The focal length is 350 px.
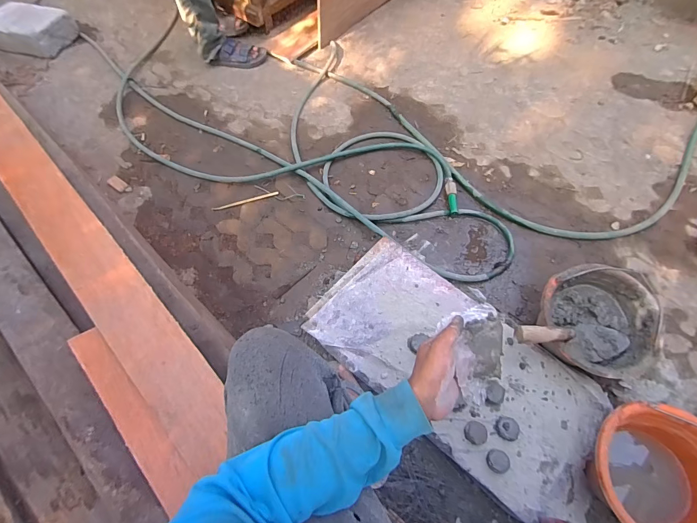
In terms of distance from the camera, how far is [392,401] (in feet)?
1.320

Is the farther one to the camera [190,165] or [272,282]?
[190,165]

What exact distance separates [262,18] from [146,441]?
1.544m

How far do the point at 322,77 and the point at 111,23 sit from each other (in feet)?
3.315

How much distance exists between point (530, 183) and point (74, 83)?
67.57 inches

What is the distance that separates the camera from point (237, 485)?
371 mm

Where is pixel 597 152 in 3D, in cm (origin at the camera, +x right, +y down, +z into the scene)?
(86.3, -37.6, 122.3)

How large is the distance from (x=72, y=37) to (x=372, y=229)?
1504 mm

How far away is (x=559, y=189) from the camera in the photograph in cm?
113.7

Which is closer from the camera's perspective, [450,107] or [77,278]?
[77,278]

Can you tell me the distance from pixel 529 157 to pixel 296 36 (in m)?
1.043

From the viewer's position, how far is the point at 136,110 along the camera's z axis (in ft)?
4.257

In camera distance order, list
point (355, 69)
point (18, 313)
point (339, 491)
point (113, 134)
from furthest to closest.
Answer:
point (355, 69) → point (113, 134) → point (18, 313) → point (339, 491)

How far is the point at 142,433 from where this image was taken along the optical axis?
636mm

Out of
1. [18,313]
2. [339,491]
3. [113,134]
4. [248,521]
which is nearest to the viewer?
[248,521]

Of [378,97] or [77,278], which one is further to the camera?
[378,97]

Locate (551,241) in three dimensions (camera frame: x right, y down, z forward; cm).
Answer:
(60.6, -6.1, 105.4)

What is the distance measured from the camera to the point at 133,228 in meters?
1.062

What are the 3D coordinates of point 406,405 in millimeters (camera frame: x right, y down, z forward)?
(65, 163, 398)

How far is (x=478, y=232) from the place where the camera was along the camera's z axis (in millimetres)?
1061

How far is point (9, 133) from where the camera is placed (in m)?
1.033

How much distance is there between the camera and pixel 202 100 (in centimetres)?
132.4

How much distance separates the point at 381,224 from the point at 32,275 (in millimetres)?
886
